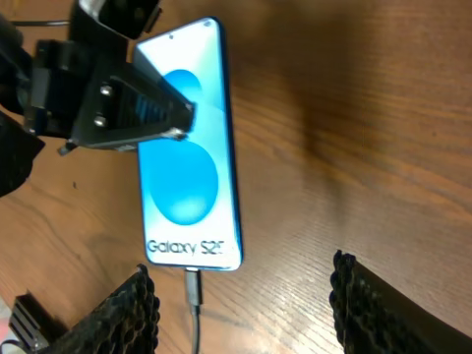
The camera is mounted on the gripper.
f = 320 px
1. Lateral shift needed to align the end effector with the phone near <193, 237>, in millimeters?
Close to 26 mm to the left.
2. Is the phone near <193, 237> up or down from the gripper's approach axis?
Move the gripper down.
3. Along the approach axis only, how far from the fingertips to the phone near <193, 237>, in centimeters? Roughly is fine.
The phone near <193, 237>: 10 cm.
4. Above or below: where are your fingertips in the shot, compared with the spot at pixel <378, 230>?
The fingertips appear below the spot at pixel <378, 230> in the shot.
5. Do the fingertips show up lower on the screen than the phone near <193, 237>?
Yes.
